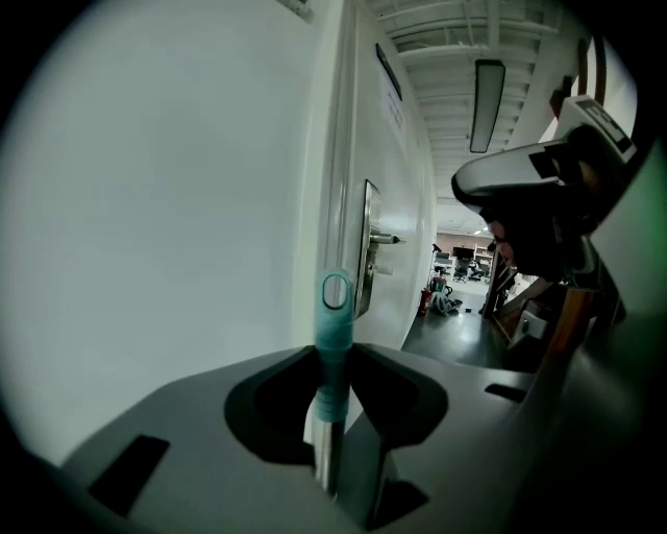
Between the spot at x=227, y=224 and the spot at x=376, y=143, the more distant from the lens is the spot at x=376, y=143.
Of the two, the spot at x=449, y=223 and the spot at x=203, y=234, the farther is the spot at x=449, y=223.
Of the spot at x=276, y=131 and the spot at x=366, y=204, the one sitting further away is the spot at x=366, y=204.
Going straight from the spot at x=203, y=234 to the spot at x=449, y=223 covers 694.9 cm.
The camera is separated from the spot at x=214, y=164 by 10.2 cm.
